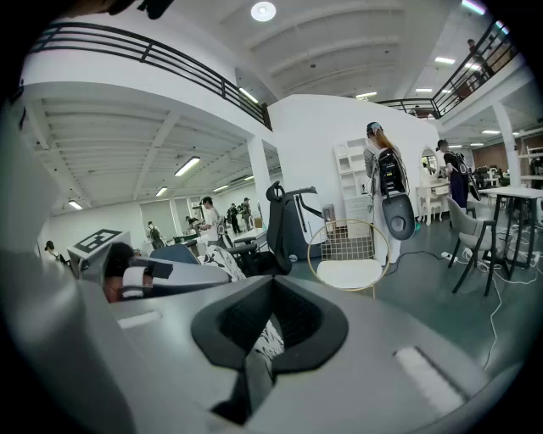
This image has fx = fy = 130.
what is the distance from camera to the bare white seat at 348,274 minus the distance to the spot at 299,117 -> -1.89 m.
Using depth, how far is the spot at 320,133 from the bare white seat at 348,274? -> 2.81 m.
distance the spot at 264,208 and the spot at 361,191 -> 1.92 m.
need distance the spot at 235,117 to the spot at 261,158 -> 0.87 m.
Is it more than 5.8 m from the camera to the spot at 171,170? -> Nope.
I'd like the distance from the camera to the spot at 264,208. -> 2.37 m.
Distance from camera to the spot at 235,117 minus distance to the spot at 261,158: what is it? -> -0.53 m.
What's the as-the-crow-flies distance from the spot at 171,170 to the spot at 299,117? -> 3.81 m.
